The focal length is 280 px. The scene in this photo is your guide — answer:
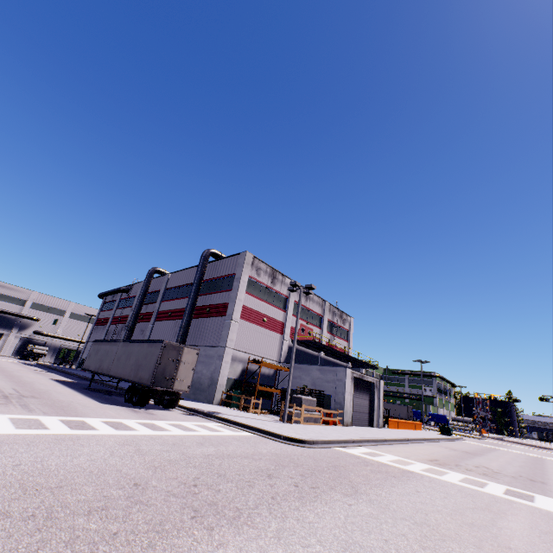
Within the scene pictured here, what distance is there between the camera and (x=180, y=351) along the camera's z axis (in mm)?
17500

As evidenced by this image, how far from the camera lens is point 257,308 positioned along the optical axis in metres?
29.5

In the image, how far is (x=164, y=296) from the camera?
38281mm

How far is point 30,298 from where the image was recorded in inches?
2579

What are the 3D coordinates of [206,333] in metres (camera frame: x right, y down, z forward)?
(-7.26, 5.84, 28.52)

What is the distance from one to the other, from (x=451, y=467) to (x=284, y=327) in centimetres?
2033

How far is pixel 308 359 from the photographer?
35.0 metres

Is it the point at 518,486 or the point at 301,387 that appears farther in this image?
the point at 301,387

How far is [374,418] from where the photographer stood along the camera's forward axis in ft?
95.1

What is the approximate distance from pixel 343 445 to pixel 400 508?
8.65 m

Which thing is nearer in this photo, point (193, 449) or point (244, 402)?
point (193, 449)

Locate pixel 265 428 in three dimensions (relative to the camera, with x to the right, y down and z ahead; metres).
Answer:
(-0.58, 8.08, 14.73)

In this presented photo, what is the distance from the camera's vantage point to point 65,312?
7038cm

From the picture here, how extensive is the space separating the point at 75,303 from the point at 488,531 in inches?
3439

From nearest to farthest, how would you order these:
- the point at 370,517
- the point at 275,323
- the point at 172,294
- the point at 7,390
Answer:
the point at 370,517 → the point at 7,390 → the point at 275,323 → the point at 172,294

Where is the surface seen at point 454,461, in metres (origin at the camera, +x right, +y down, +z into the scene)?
(10.39, 10.79, 16.09)

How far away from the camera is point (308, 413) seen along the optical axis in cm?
2083

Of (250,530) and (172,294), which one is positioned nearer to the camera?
(250,530)

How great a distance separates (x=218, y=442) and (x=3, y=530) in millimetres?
7849

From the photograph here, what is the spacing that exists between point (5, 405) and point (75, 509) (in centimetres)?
1005

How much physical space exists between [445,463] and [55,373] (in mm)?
40348

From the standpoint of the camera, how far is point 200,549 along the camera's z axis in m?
3.77

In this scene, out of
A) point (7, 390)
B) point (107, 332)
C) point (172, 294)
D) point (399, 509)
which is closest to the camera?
point (399, 509)
